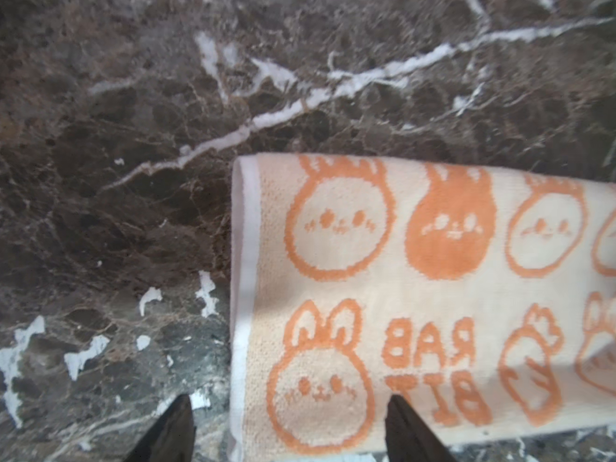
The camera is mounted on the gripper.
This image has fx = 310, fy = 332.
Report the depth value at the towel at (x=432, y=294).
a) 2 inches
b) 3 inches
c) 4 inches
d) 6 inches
d
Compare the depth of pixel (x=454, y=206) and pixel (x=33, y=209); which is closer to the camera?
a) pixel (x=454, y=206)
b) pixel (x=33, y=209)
b
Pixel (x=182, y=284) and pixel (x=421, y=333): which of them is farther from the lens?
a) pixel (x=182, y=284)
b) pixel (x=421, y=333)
b
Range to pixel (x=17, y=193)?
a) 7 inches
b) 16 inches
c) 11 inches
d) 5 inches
d
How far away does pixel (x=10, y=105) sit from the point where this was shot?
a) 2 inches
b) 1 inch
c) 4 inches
c
